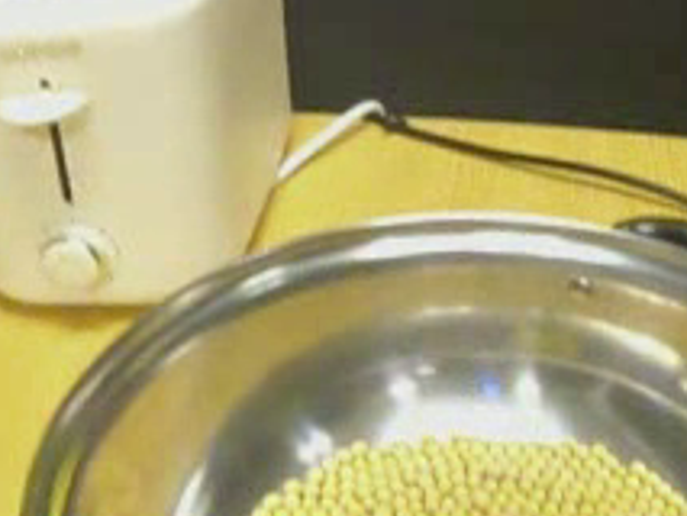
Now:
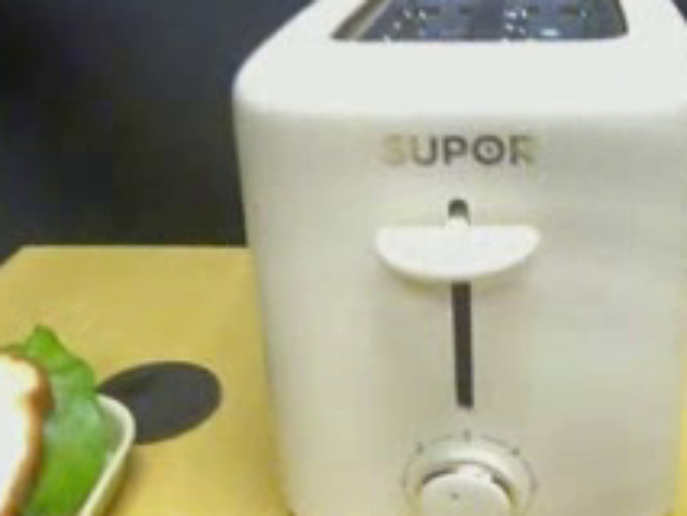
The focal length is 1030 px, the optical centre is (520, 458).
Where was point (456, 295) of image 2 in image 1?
[51, 134]
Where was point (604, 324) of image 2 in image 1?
[148, 148]
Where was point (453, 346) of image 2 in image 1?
[55, 166]
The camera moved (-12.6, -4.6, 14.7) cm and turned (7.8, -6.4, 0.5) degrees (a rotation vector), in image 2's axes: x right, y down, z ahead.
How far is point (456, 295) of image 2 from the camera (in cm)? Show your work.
In image 1: (51, 134)
Lens distortion: too large to triangulate
Estimated depth: about 24.1 cm
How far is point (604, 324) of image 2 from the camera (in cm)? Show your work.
In image 1: (148, 148)
Lens distortion: too large to triangulate
Estimated depth: about 25.1 cm
